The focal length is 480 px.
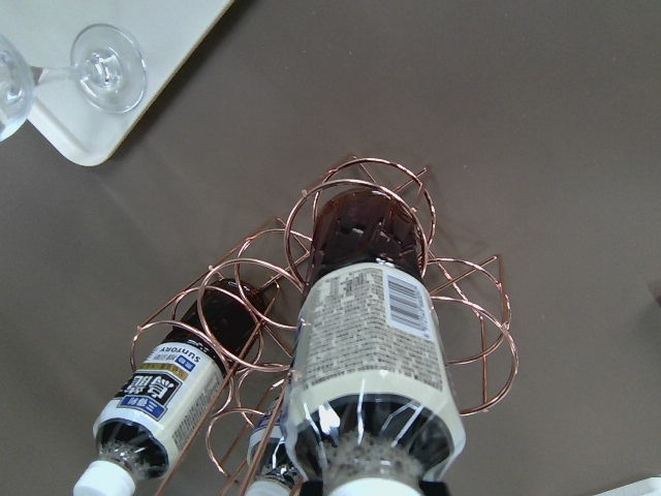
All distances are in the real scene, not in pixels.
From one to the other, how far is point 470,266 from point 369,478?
0.27 m

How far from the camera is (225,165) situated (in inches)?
16.07

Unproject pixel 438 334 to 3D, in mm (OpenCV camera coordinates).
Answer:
(45, 37, 203)

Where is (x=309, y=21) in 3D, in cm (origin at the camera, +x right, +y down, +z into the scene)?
(-1.6, -16.4, 34.9)

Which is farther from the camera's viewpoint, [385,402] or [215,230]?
[215,230]

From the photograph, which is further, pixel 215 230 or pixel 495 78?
pixel 215 230

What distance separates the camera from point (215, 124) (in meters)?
0.40

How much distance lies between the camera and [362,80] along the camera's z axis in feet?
1.17

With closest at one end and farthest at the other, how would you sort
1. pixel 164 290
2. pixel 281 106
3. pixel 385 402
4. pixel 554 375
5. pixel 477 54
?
pixel 385 402 < pixel 477 54 < pixel 281 106 < pixel 554 375 < pixel 164 290

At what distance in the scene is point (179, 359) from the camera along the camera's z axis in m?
0.33

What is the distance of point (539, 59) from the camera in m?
0.32

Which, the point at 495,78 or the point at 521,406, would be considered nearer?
the point at 495,78

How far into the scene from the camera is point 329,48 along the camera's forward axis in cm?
35.2

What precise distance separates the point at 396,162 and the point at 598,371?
0.24 meters

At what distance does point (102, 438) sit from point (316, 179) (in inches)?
9.36

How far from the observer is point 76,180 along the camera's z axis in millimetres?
448

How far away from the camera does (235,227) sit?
42.9 centimetres

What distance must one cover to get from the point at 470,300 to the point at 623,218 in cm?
12.9

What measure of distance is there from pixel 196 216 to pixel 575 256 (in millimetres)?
320

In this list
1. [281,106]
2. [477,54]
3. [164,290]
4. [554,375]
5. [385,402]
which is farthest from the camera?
[164,290]

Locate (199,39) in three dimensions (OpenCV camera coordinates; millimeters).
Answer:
(-101, -158, 364)

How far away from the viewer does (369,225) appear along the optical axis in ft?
0.90

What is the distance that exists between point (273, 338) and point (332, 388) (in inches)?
12.03
